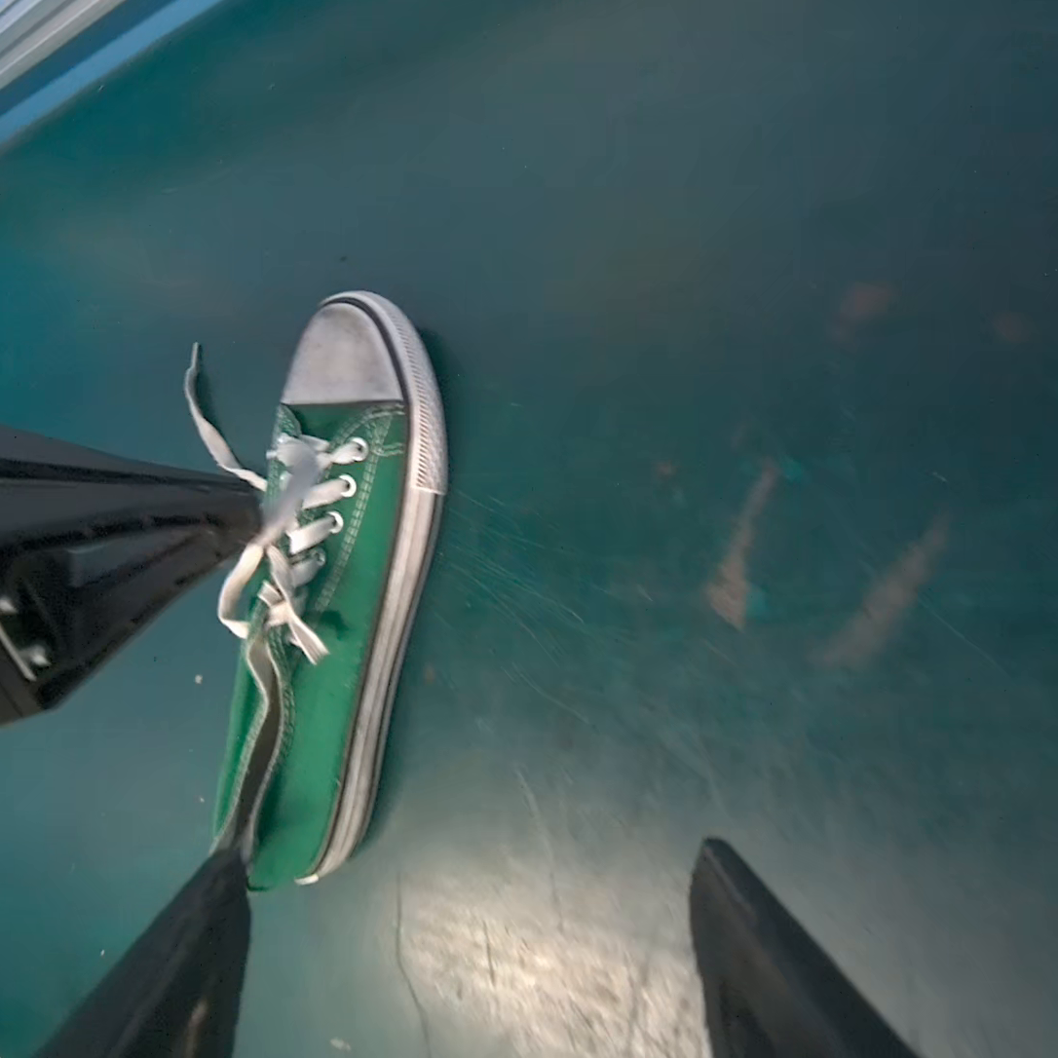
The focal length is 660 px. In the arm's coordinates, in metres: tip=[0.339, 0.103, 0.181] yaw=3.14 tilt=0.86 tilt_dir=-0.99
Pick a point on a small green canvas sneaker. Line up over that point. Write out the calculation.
Small green canvas sneaker: at (323, 584)
Where the gripper would land: (703, 748)
Error right in the image ≈ -0.153 m
Error up in the image ≈ 0.061 m
Image right, in the arm's axes = (cos(yaw), sin(yaw)) = (cos(3.14), sin(3.14)) = (-1.000, 0.002)
Image up, in the arm's axes = (-sin(yaw), cos(yaw)) = (-0.002, -1.000)
Move = error right * image right + error up * image up = -0.153 * (-1.000, 0.002) + 0.061 * (-0.002, -1.000) = (0.153, -0.061) m
New position = tip + move = (0.339, 0.103) + (0.153, -0.061) = (0.492, 0.042) m
Length of the move = sqrt(0.153^2 + (-0.061)^2) = 0.165 m
Lined up before moving (within 0.02 m)? 0.165 >= 0.02, so no
